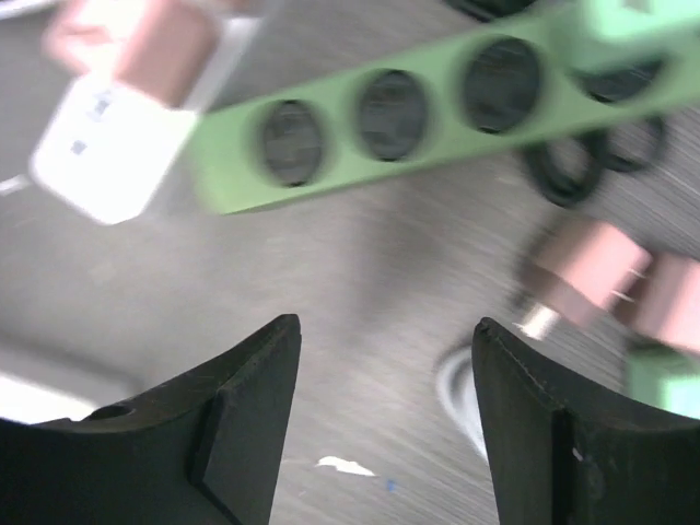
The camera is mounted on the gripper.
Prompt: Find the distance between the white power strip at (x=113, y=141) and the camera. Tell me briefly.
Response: Roughly 208 mm from the viewpoint.

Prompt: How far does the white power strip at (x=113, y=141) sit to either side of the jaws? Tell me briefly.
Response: Close to 120 mm left.

